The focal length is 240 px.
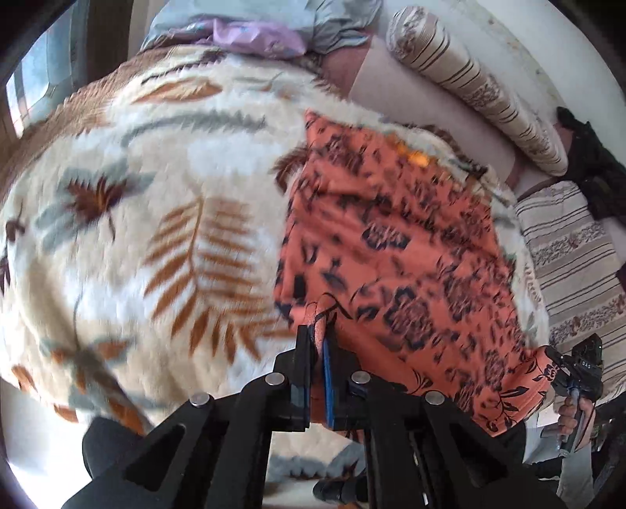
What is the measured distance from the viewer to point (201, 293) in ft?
0.572

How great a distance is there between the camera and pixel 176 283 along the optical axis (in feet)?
0.553

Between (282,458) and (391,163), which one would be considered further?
(391,163)

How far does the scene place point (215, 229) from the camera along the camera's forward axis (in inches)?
8.09

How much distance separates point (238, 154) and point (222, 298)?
0.619 feet

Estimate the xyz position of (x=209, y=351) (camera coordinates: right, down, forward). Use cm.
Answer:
(-7.6, 6.2, 16.0)

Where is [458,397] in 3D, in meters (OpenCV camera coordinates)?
(0.175, 0.154, 0.217)

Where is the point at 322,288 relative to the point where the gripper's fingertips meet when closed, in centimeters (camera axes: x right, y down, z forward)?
(0.9, -1.7, 8.4)

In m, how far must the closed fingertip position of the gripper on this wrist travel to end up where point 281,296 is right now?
0.074

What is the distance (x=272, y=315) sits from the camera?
19.5 cm

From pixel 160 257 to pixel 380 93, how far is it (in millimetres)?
632

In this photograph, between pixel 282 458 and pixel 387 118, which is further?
pixel 387 118

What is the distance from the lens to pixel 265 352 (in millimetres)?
179

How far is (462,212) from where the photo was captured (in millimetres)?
399

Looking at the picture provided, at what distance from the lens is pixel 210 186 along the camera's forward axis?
0.228m

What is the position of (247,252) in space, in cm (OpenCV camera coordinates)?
(-5.8, -1.4, 21.1)

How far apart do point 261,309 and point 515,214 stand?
90.0 centimetres

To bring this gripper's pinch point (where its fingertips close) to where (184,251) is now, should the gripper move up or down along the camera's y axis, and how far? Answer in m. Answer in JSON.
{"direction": "up", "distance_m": 0.050}

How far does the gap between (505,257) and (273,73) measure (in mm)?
693

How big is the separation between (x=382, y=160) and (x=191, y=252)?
0.316m

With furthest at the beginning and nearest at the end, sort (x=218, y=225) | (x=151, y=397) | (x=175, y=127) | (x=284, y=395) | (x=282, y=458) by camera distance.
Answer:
1. (x=175, y=127)
2. (x=218, y=225)
3. (x=282, y=458)
4. (x=151, y=397)
5. (x=284, y=395)

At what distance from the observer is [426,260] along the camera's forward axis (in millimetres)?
284

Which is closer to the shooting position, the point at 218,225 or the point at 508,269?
the point at 218,225

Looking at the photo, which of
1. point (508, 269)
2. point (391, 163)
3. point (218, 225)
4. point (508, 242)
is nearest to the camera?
point (218, 225)

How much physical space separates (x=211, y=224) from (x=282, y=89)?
376 millimetres

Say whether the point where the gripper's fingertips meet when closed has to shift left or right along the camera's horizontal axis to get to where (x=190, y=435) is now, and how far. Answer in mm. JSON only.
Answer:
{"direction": "left", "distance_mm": 29}

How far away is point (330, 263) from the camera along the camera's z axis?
227 millimetres
